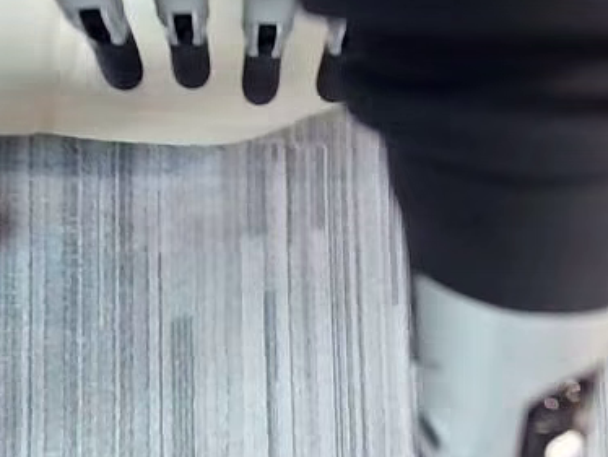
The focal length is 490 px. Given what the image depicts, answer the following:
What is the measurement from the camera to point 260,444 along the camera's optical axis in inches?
25.55

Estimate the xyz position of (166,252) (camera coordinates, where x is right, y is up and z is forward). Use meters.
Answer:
(-0.168, -0.029, 0.581)

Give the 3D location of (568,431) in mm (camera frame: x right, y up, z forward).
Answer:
(68, -53, 141)

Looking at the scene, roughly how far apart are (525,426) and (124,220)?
497 millimetres

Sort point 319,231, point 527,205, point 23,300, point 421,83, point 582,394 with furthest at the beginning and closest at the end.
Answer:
point 319,231, point 23,300, point 582,394, point 527,205, point 421,83

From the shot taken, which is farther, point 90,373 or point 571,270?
point 90,373

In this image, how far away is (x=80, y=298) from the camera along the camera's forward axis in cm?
53.3

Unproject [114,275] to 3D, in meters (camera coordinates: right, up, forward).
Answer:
(-0.220, -0.054, 0.551)

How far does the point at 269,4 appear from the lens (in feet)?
0.569

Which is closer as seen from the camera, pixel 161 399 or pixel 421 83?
pixel 421 83

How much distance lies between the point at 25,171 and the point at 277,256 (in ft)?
1.058

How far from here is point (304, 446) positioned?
26.84 inches

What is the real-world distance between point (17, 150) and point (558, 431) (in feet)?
1.751

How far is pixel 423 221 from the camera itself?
11.4cm

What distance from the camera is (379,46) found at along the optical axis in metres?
0.064

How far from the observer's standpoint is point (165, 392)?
58.4cm

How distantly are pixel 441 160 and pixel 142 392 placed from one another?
0.577 metres

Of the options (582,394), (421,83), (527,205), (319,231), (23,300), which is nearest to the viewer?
(421,83)

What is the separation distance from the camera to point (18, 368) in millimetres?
503

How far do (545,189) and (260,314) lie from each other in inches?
23.46

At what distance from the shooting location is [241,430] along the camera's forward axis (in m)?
0.635

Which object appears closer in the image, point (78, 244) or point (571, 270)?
point (571, 270)

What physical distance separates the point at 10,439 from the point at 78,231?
0.224 meters
